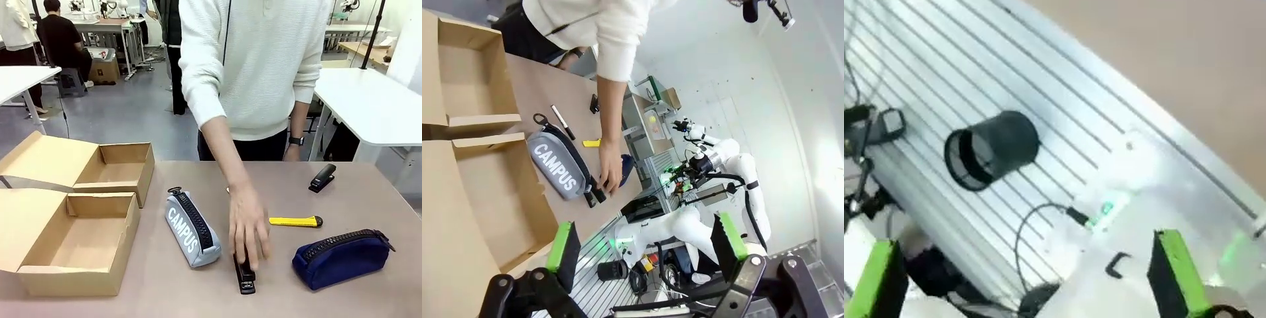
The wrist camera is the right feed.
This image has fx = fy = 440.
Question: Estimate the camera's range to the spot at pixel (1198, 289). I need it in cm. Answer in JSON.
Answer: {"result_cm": 11.0}

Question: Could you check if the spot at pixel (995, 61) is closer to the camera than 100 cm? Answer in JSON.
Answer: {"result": true}

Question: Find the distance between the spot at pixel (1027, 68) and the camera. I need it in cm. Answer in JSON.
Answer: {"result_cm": 55.9}

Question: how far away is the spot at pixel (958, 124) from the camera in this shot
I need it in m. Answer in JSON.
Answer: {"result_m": 0.647}

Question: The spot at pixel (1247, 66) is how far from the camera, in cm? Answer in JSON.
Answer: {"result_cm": 30.0}

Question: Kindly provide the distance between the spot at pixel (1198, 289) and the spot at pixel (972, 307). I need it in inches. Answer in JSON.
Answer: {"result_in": 27.6}

